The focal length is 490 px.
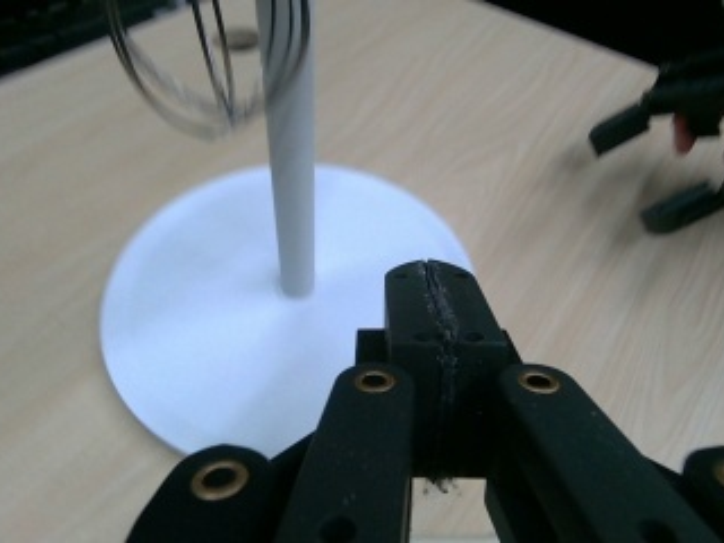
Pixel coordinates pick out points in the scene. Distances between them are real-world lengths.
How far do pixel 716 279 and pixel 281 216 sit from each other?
0.952ft

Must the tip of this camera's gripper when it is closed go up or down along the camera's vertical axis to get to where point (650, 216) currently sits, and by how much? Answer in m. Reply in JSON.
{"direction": "up", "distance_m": 0.040}

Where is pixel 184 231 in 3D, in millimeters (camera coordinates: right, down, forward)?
(-108, -24, 305)

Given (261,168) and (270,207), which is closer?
(270,207)

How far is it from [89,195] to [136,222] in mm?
44

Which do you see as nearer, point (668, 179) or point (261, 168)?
point (261, 168)

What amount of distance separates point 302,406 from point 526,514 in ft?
0.60

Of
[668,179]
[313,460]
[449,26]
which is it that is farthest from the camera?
[449,26]

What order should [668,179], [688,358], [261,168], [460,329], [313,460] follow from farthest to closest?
1. [668,179]
2. [261,168]
3. [688,358]
4. [460,329]
5. [313,460]

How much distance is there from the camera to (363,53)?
473mm

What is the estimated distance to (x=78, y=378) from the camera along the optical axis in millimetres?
253

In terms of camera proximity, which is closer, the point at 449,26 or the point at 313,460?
the point at 313,460

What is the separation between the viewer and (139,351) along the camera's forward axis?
25.3cm

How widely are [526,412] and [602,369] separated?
23.8 cm

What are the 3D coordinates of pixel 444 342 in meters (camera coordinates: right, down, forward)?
(0.014, 0.012, 0.080)

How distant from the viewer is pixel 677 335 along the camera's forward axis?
288 millimetres

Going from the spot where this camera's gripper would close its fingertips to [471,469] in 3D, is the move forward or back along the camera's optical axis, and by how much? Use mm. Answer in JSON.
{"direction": "back", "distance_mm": 31}

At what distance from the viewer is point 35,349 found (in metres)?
0.26

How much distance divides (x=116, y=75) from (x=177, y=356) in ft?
0.97

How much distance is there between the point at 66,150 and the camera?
0.36 meters

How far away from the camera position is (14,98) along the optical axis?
0.40 metres

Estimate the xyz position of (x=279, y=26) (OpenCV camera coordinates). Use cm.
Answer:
(-2.7, -8.0, 16.0)

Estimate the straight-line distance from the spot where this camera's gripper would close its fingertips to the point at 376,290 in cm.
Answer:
17.3

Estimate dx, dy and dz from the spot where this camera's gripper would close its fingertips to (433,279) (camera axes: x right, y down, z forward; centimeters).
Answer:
(0.2, -0.6, -0.2)

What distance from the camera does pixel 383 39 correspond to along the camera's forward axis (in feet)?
1.61

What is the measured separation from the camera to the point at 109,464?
228 millimetres
